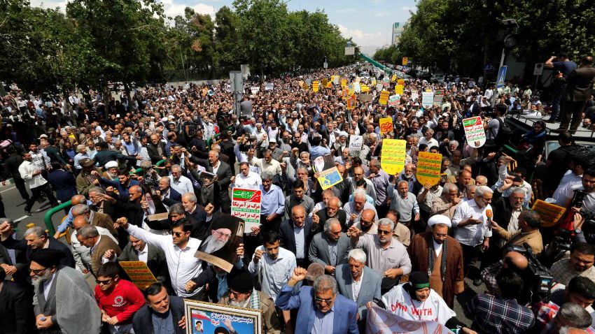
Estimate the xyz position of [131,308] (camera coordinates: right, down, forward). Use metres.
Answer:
(-1.85, 1.58, 3.61)

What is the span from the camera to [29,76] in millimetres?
14086

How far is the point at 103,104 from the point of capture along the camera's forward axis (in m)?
22.7

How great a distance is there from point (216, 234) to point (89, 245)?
5.81ft

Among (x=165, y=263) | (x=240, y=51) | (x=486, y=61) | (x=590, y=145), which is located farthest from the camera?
(x=240, y=51)

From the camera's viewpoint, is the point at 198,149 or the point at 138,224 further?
the point at 198,149

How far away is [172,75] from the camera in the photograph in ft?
173

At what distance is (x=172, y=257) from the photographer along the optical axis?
4043 millimetres

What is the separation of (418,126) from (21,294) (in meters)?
9.78

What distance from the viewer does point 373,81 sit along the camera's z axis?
26.8m

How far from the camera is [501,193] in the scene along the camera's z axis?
5.75 meters

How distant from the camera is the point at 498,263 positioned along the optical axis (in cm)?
365

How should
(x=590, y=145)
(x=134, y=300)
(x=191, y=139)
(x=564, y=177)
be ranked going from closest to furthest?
(x=134, y=300)
(x=564, y=177)
(x=590, y=145)
(x=191, y=139)

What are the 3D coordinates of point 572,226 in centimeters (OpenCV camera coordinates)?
(386, 84, 455)

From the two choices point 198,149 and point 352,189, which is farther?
point 198,149

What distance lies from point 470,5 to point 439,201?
37.5m

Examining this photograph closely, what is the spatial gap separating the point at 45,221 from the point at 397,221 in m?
6.38

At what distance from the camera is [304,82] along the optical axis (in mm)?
30578

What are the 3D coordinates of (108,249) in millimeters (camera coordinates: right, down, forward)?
(-2495, 1084, 4273)

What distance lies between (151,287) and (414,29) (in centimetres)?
7244

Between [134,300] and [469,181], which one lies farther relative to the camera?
[469,181]

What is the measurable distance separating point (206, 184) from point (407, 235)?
3.88 m

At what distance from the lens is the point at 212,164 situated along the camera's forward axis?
6977 millimetres
